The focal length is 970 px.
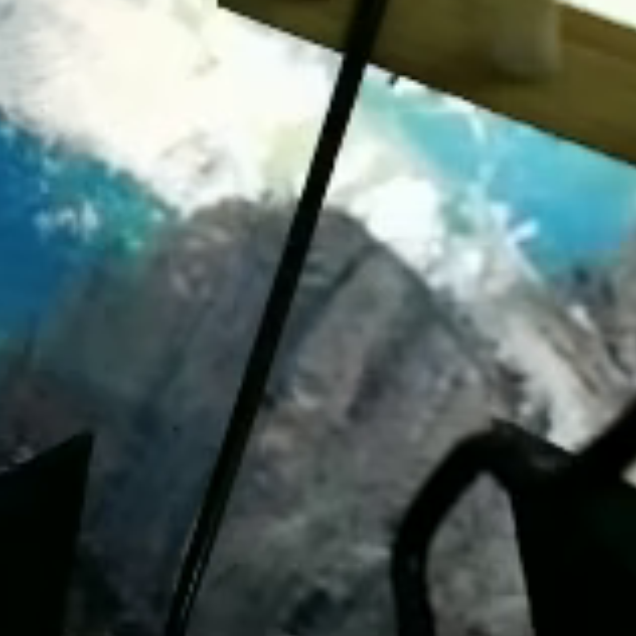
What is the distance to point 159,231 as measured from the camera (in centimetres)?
19.9

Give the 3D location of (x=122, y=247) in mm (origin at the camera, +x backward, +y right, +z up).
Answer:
(-202, -41, 15)

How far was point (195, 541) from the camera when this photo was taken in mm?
209

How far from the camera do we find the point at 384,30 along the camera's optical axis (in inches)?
7.05

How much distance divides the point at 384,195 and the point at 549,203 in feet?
0.101

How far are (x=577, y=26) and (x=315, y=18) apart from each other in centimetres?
4.7

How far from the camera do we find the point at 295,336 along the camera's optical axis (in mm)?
197

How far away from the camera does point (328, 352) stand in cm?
19.6

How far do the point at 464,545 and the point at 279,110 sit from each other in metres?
0.094

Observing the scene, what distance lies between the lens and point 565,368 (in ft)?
0.608

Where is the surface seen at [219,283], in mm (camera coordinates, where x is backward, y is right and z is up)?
(-198, -20, 7)

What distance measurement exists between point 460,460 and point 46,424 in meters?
0.091

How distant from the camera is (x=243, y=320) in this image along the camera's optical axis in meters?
0.198

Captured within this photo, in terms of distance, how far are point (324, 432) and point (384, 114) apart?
0.065m

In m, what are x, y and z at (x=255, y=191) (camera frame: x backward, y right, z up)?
(-0.193, -0.012, 0.025)

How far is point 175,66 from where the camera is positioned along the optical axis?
0.632 ft

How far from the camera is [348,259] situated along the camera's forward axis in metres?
0.192

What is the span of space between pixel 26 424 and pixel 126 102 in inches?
2.96
